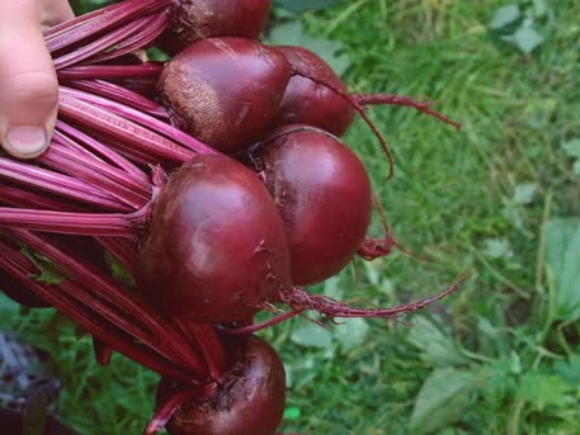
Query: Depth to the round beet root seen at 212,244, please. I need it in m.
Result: 0.681 m.
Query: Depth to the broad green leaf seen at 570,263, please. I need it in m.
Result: 1.157 m.
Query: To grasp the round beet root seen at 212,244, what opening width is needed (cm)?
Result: 7.8 cm.
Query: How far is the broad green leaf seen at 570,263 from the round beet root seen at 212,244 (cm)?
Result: 53.5 cm.
